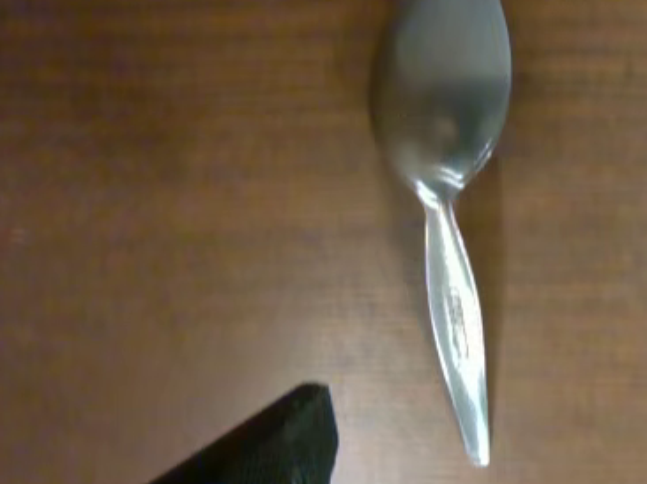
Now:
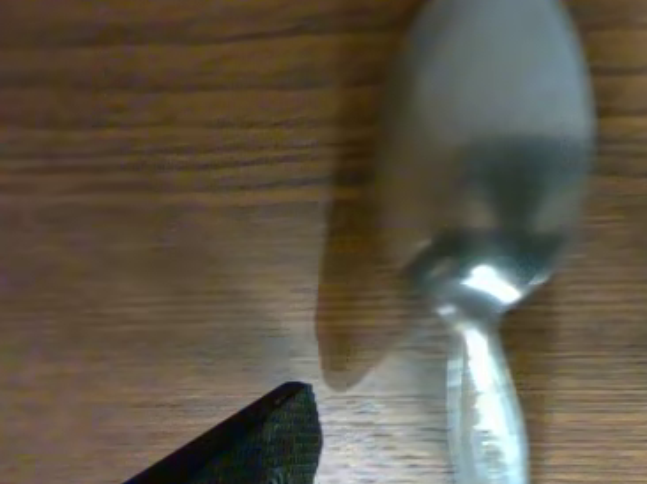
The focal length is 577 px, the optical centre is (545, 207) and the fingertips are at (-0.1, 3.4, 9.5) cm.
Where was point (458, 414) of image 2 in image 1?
[432, 271]
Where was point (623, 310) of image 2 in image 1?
[549, 202]
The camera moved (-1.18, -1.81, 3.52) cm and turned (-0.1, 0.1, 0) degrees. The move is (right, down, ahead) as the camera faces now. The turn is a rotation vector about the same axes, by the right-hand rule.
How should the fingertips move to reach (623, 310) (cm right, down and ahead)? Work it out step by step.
Match in image 1: (549, 202)
Lens distortion: small
Without the rotation = (549, 202) rotated by (0.1, -0.1, 0) degrees = (548, 201)
Disparity in y = 201 − 310 = -109 px
Pixels from centre = 201 − 207 = -6 px
Depth = (focal length × move down − pixels from centre × move ahead) ÷ disparity = (577 × (-1.81) − (-6) × 3.52) ÷ (-109) = (-1044.37 − (-21.12)) ÷ (-109) = -1023.25 ÷ (-109) = 9.4 cm
Right of the camera = (x − centre x) × depth ÷ focal length = (623 − 545) × 9.4 ÷ 577 = 1.3 cm
Down from the camera = (y − centre y) × depth ÷ focal length = (310 − 207) × 9.4 ÷ 577 = 1.7 cm
Offset = (right, down, depth) − fingertips = (1.3, 1.7, 9.4) − (-0.1, 3.4, 9.5) = (1.4, -1.7, -0.1) cm
Would the fingertips close on that exact spot? maybe
